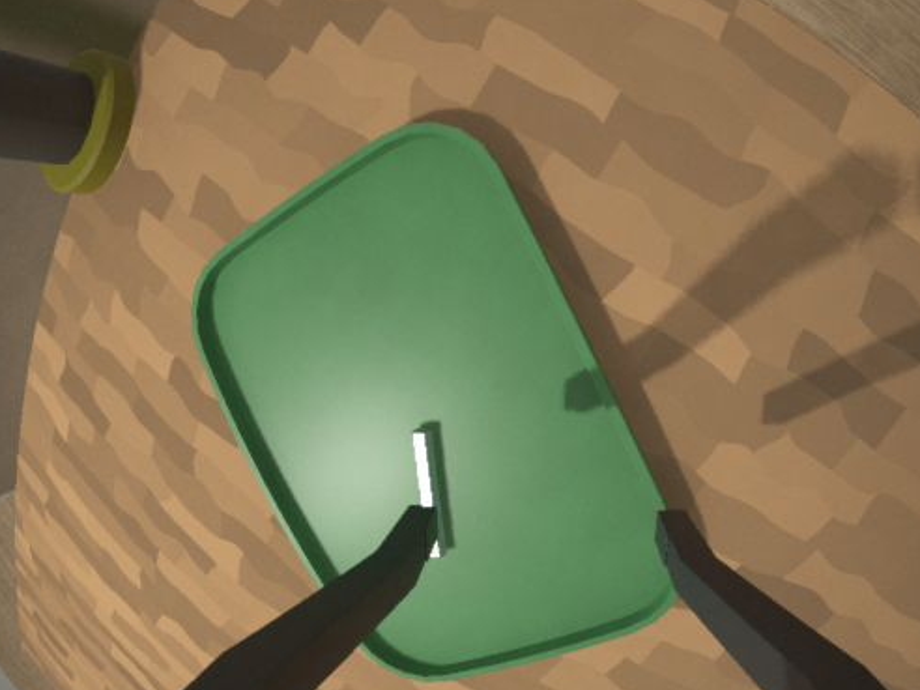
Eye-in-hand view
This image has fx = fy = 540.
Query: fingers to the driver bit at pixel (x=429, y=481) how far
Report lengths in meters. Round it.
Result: About 0.07 meters
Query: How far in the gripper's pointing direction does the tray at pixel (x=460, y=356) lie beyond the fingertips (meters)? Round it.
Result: About 0.06 meters
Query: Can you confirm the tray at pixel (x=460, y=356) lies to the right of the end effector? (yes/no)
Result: No
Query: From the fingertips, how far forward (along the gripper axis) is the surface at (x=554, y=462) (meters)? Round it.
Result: About 0.05 meters
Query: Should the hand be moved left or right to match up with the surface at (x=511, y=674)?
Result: Left
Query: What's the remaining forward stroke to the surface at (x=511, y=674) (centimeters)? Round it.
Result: About 6 centimeters
